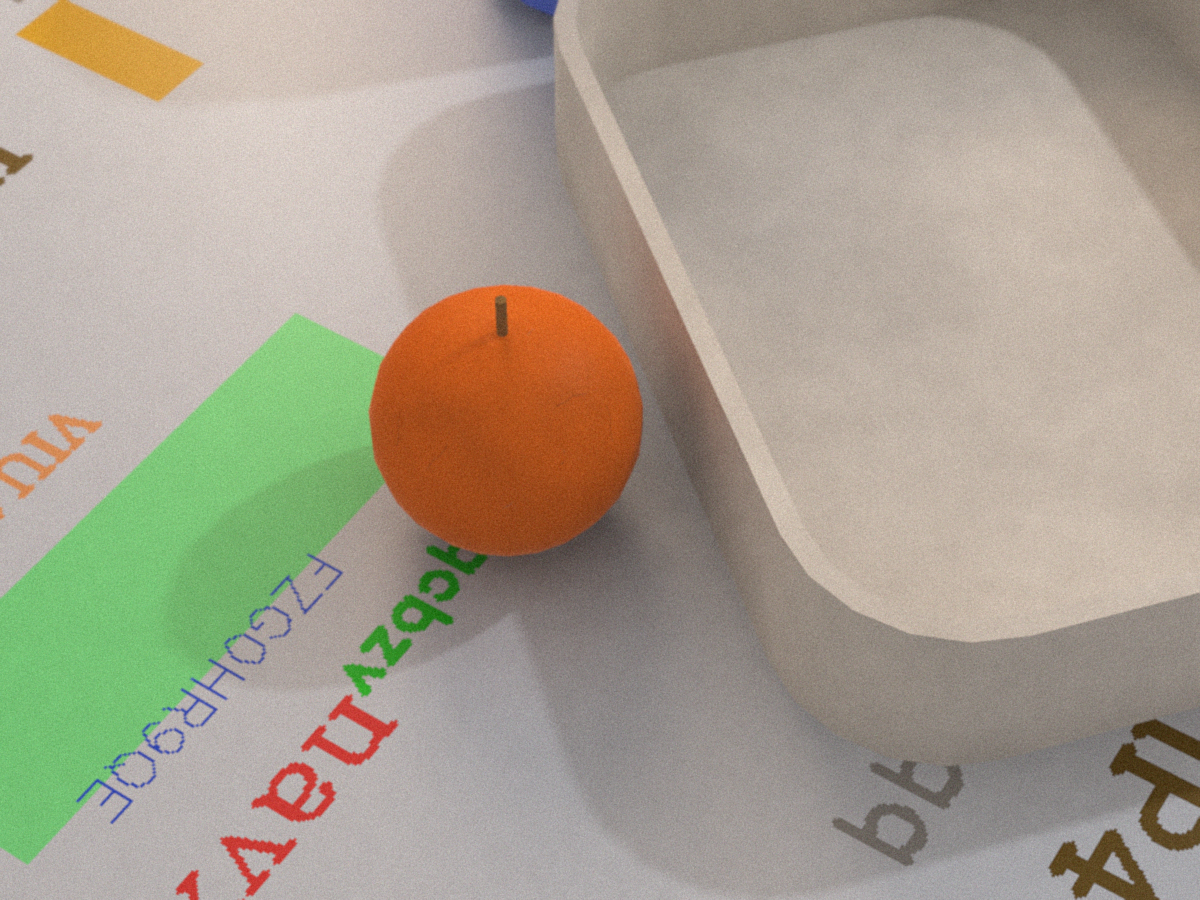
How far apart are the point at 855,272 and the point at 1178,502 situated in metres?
0.103

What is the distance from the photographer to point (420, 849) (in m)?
0.475

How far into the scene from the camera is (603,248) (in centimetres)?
57.7

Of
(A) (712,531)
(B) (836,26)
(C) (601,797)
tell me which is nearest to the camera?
(C) (601,797)

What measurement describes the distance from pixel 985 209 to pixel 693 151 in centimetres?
7.9

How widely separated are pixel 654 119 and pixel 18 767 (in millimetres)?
247

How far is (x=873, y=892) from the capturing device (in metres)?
0.469

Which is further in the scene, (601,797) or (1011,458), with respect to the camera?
(1011,458)

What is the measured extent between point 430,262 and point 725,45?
4.40 inches

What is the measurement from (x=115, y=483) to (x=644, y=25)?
19.4 cm

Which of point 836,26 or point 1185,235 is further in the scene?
point 836,26

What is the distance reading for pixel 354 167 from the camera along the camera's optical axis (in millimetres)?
612

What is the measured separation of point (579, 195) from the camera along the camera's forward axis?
59.1cm

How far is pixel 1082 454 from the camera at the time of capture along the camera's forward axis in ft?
1.777

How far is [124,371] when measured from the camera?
56.4 cm

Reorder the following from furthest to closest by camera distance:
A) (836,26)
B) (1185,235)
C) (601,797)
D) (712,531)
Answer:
(836,26)
(1185,235)
(712,531)
(601,797)

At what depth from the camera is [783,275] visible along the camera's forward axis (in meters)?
0.581

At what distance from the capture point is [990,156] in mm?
610

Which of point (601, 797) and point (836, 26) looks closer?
point (601, 797)

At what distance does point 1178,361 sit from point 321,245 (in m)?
0.218

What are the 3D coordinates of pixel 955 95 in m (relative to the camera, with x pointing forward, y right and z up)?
(0.626, 0.097, 0.097)

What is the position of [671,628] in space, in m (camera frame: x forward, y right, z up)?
(0.512, 0.016, -0.040)

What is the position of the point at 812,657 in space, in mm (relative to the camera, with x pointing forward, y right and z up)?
(483, 45, -44)
